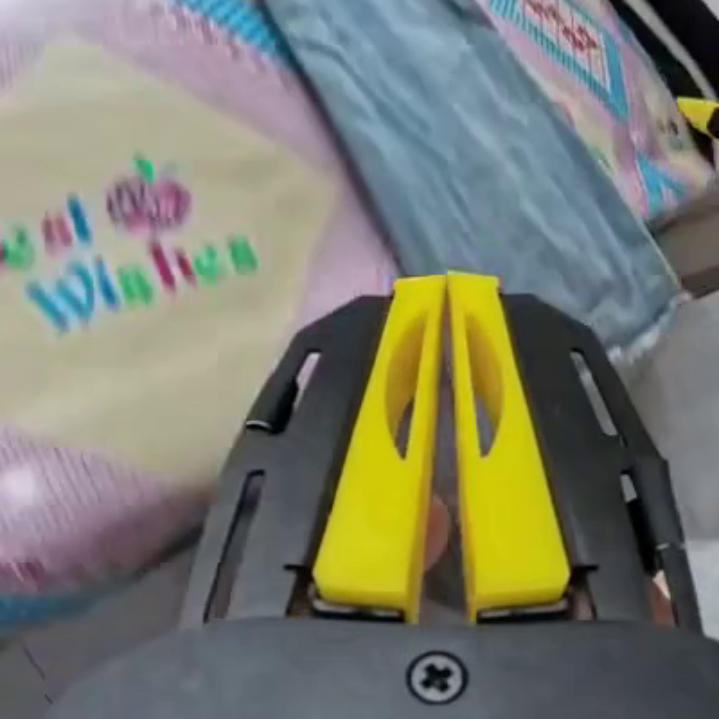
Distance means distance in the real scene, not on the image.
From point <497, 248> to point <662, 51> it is 75.5cm.
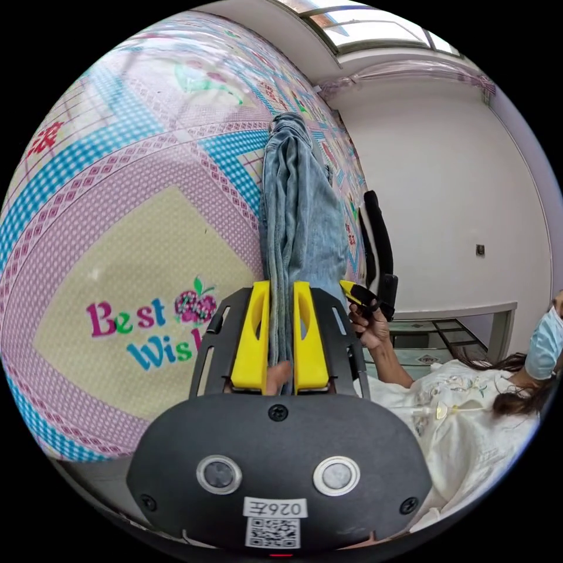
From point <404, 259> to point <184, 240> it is 150.8cm.
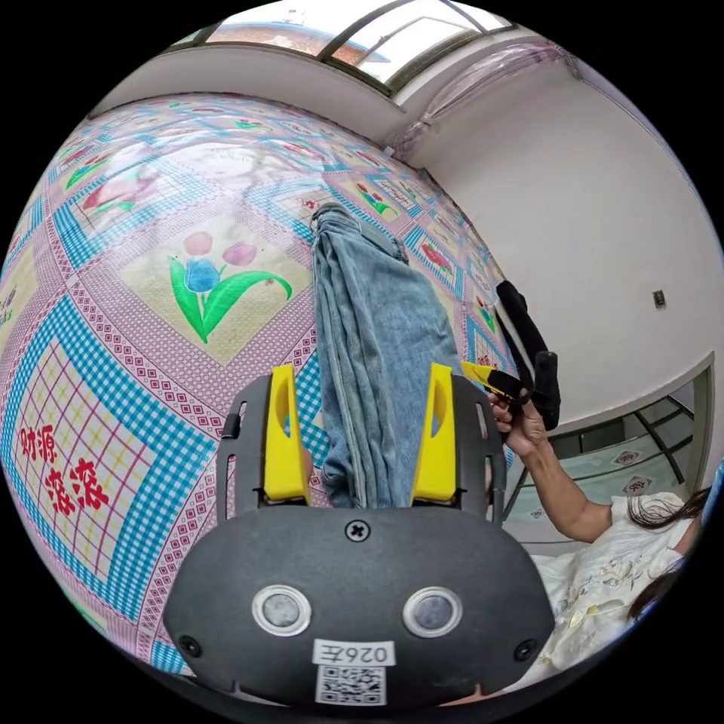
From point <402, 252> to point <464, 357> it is 26.0cm.
